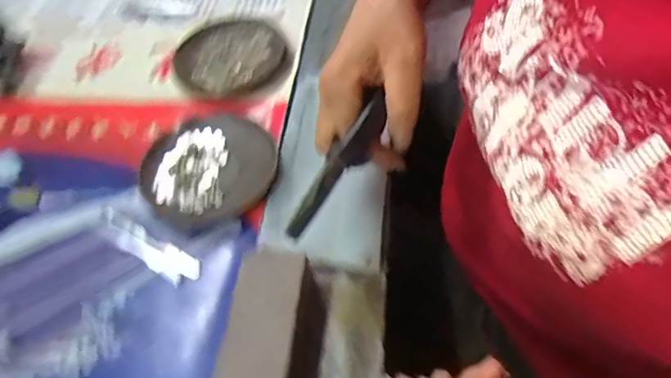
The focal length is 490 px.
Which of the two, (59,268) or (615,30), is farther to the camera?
(59,268)

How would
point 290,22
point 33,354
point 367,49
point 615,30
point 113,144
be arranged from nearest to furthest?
point 615,30
point 367,49
point 33,354
point 113,144
point 290,22

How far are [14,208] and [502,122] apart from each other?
40.4 centimetres

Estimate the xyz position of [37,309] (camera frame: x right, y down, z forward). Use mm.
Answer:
(-225, 91, 367)

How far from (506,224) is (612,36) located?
0.621 ft

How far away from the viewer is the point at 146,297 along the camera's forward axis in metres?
0.360

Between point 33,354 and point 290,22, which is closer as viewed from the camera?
point 33,354

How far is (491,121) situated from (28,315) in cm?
35.9

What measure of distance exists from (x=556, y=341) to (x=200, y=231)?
11.18 inches

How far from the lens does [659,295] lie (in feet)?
0.709

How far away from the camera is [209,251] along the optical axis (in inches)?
14.70

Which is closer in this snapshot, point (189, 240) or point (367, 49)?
point (367, 49)

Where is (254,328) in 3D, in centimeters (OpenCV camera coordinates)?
(-6.6, 11.3, 39.6)

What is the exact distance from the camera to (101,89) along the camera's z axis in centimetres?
55.2

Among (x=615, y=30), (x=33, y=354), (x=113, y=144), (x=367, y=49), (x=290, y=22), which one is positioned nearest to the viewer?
(x=615, y=30)

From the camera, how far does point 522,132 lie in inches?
10.57

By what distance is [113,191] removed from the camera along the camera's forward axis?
435 mm

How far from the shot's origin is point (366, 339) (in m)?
0.328

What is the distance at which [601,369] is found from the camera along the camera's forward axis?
13.97 inches

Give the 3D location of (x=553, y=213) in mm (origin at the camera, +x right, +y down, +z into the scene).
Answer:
(110, 12, 247)

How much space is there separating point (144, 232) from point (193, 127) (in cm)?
10.3

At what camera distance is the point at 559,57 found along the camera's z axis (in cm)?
23.4

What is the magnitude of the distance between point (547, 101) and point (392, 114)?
0.095 metres
